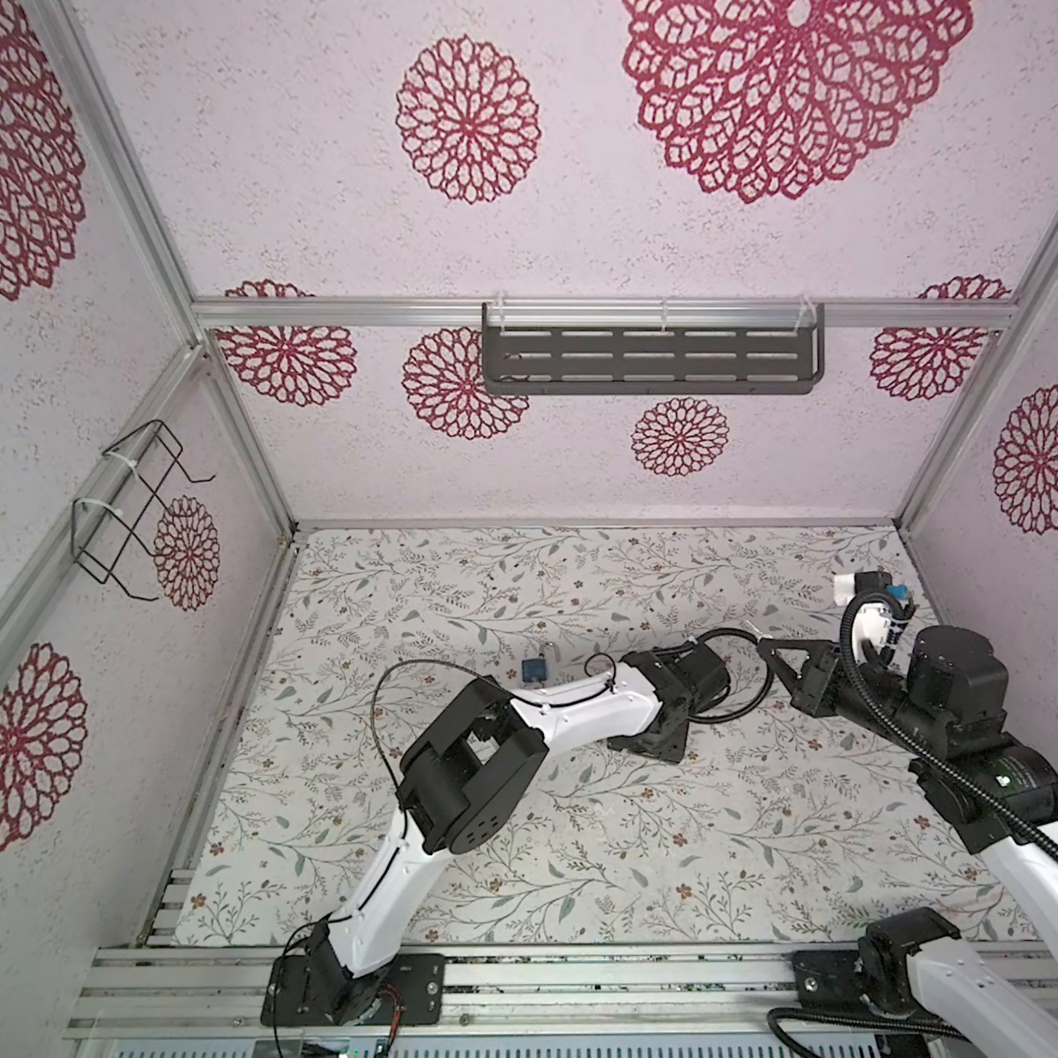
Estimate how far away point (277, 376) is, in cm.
103.7
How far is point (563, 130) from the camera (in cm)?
78.8
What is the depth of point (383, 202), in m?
0.849
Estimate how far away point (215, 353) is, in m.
0.986
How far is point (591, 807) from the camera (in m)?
0.894
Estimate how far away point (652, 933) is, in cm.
79.7
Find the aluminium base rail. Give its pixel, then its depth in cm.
(589, 994), 76.7 cm
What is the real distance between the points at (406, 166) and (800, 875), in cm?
102.1
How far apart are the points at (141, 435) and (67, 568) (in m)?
0.214
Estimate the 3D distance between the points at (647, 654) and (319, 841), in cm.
50.8
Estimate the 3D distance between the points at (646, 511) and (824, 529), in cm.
33.5
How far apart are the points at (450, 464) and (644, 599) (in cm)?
42.3
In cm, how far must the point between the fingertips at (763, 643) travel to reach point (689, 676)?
10.1
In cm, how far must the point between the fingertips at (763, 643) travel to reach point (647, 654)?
12.5
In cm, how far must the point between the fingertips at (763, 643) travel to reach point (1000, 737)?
23.0
